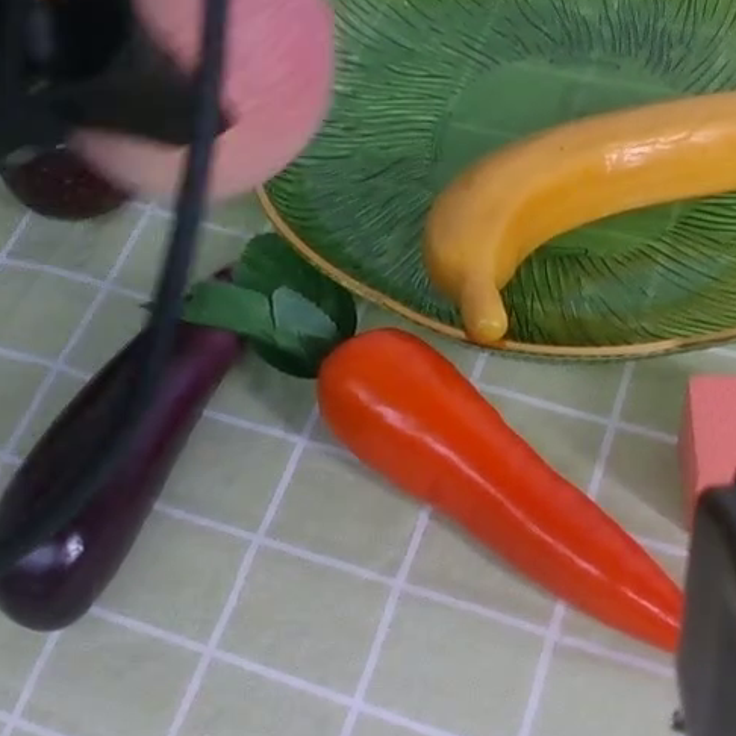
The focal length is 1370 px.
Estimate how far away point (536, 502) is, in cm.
41.5
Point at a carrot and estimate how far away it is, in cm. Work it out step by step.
Location: (409, 412)
Edge pixels: (471, 537), (540, 454)
Span in the image = sqrt((540 - 471)^2 + (537 - 454)^2) = 108 px
Physical span ≈ 3.3 cm
Depth = focal length * physical span / span in the image = 1370 * 3.3 / 108 = 41.9 cm
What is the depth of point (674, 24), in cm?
56.6
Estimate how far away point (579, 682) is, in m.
0.404
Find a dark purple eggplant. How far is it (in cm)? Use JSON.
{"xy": [46, 594], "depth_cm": 41.5}
